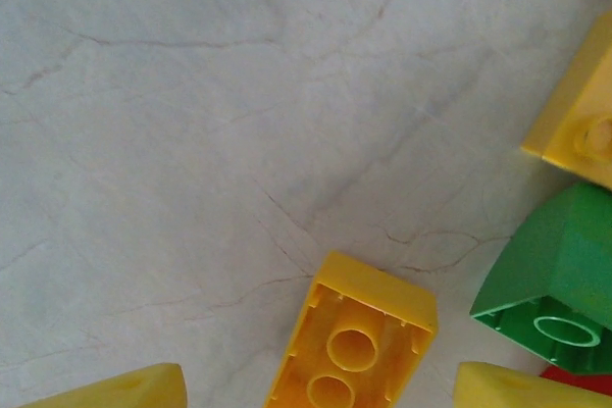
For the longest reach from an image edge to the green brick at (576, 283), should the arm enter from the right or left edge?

left

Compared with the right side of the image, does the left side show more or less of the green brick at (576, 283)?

less

